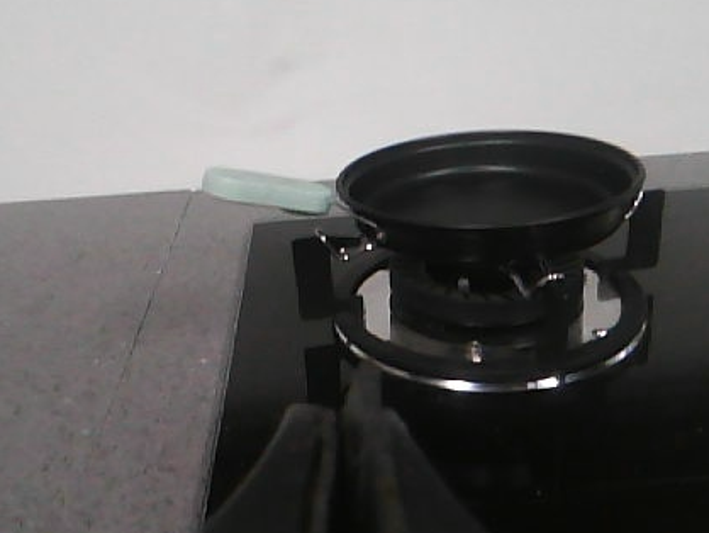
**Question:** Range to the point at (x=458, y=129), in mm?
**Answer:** 732 millimeters

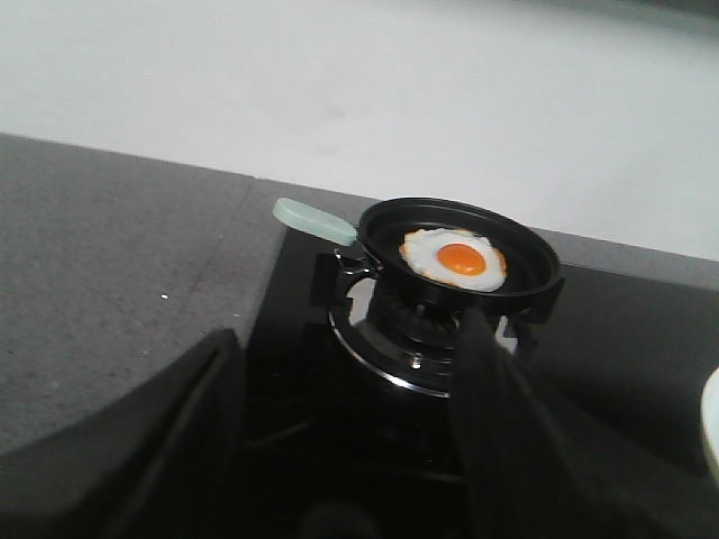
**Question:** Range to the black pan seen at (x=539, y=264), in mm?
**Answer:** 460 millimeters

